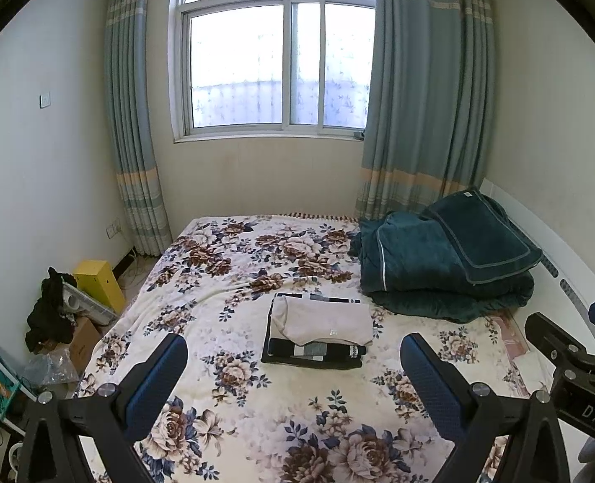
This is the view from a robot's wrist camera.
Where in the image can you see the flowered bed?
(224, 397)
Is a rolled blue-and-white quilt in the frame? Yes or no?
no
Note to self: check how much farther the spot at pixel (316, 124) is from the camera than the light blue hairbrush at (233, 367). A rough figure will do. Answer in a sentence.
I can't find the light blue hairbrush in this picture.
